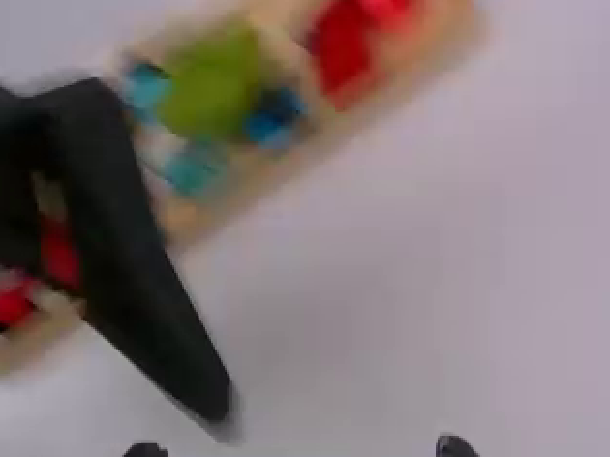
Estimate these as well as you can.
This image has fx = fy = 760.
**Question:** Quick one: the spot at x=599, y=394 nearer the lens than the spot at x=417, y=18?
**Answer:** Yes

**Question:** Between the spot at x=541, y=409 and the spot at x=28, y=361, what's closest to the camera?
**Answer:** The spot at x=541, y=409

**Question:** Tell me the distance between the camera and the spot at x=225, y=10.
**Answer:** 60.3cm

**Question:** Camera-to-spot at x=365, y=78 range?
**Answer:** 40.6cm

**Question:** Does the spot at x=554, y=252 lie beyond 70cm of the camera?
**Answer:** No

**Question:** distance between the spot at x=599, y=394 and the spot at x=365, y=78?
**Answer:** 21.4cm

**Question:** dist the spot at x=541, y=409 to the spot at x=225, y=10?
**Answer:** 43.9cm

